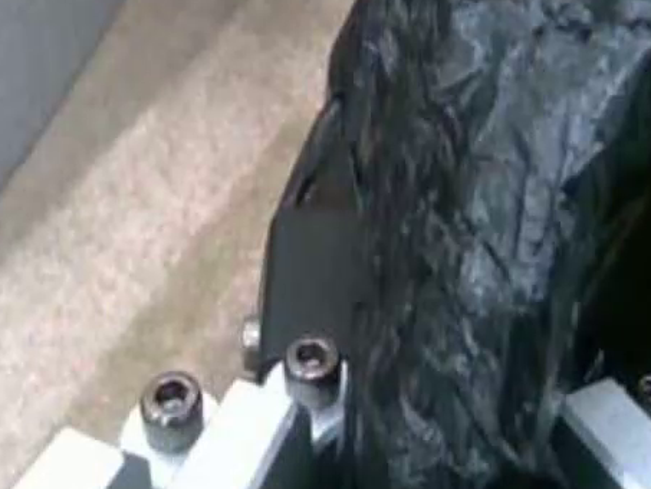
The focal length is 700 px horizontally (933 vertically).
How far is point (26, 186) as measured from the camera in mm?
540

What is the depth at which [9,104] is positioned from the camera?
0.526 metres

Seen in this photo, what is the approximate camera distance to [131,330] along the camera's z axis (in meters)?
0.458

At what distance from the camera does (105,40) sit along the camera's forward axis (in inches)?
25.90

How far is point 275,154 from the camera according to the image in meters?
0.560

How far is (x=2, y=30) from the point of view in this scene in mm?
504

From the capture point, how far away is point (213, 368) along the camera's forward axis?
43.9cm

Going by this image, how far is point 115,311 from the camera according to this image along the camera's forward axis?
1.536ft
